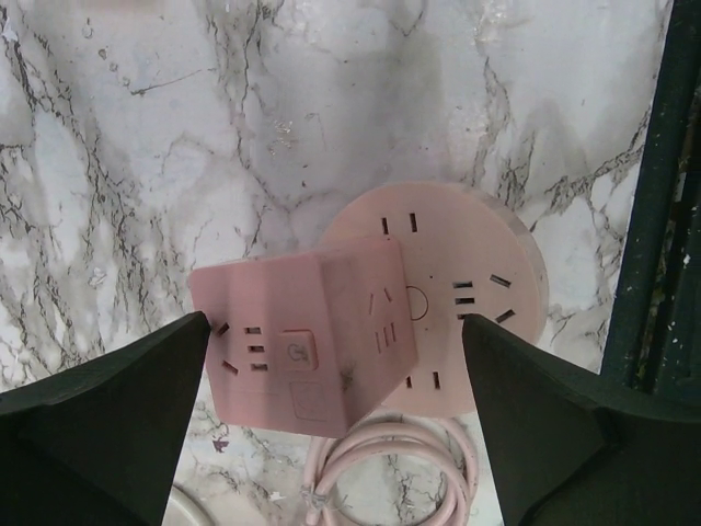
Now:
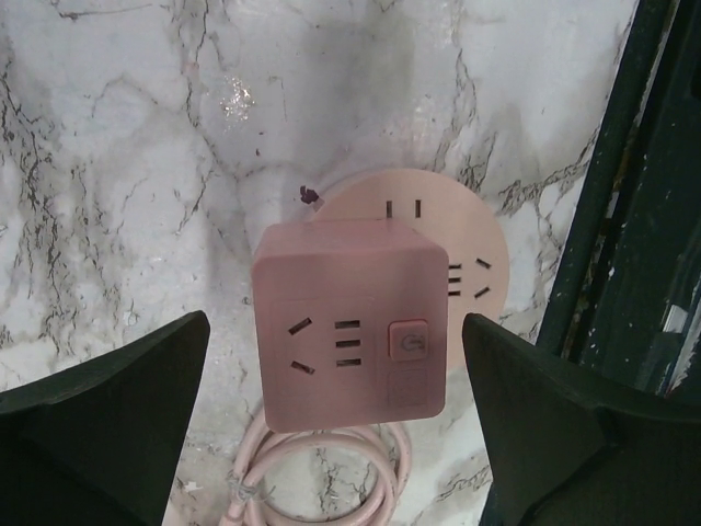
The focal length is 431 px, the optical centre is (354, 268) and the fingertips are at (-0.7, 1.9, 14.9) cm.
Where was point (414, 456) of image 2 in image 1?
[481, 460]
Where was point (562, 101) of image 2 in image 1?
[603, 89]
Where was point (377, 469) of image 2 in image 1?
[445, 475]
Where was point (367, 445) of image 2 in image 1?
[431, 451]
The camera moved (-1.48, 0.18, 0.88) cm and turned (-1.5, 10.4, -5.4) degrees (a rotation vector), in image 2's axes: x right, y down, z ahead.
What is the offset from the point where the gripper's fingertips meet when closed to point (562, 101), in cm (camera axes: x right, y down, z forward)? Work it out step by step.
Match in image 1: (603, 89)
Lens distortion: small
Without the rotation = (603, 89) rotated by (1.5, -10.4, 5.4) degrees = (524, 110)
Parallax in x = 524 - 562 = -38 px
Pixels from centre = 524 - 354 = 170 px
Depth = (focal length * move right - pixels from centre * move ahead) / parallax = (431 * (-1.48) - 170 * 0.88) / (-38) = (-637.88 - 149.6) / (-38) = -787.48 / (-38) = 20.7 cm
Right of the camera = (x - centre x) * depth / focal length = (562 - 354) * 20.7 / 431 = 10.0 cm
Down from the camera = (y - centre y) * depth / focal length = (101 - 268) * 20.7 / 431 = -8.0 cm
From the fingertips = (right, down, depth) - fingertips = (10.0, -8.0, 20.7) - (-0.7, 1.9, 14.9) = (10.7, -9.9, 5.8) cm
Between the fingers? no
